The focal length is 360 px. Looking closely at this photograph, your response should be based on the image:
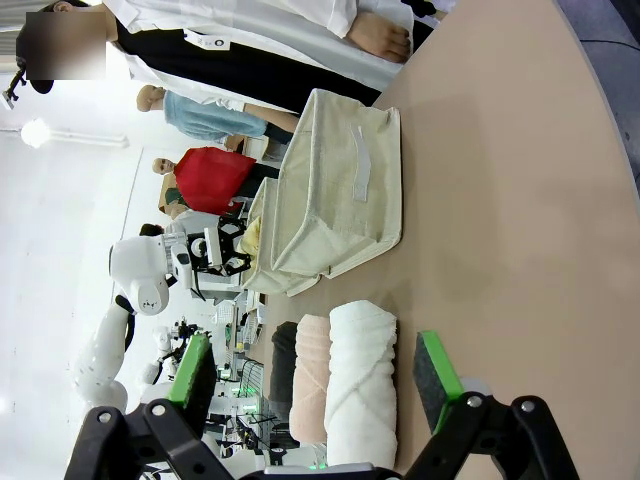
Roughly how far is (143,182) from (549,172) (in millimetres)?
5063

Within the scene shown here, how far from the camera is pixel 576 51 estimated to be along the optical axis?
0.717ft

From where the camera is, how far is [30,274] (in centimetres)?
357.5

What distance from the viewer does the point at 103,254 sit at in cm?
407.1

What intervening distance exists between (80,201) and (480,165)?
5.05 m

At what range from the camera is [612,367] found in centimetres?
17.4

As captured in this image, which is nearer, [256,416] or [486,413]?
[486,413]

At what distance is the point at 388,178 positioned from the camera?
0.49 m

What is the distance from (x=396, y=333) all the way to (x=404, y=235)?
127mm

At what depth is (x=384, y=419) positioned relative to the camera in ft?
1.26

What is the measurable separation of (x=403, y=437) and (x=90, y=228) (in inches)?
190.32

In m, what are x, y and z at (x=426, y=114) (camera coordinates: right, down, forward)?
(0.141, -0.177, 0.449)

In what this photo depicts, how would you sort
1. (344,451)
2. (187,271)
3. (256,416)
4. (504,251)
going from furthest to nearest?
(256,416) > (187,271) > (344,451) > (504,251)

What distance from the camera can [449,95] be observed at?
0.40m

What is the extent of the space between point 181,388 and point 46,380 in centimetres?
490.3

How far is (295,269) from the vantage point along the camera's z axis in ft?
2.08

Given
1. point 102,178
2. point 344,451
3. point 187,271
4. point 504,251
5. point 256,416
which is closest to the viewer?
point 504,251

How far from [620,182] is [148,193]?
16.631 ft

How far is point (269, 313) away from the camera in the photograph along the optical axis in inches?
48.37

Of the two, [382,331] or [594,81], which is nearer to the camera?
[594,81]

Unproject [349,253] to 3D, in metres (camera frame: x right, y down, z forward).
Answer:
(0.042, 0.010, 0.529)

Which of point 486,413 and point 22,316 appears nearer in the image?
point 486,413

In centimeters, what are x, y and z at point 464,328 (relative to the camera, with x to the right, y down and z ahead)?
(14.1, 8.0, 33.1)
